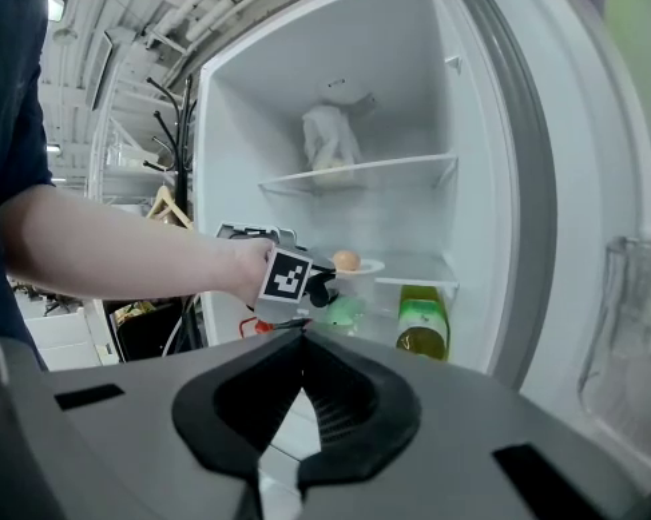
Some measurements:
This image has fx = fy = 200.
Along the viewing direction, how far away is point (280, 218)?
525 millimeters.
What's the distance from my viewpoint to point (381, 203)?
591 millimeters.
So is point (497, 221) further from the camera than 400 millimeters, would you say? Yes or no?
No.
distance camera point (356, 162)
461 millimeters.
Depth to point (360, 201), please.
618 millimeters.
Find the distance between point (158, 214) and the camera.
649 millimeters.
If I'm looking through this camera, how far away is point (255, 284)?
210 millimeters.
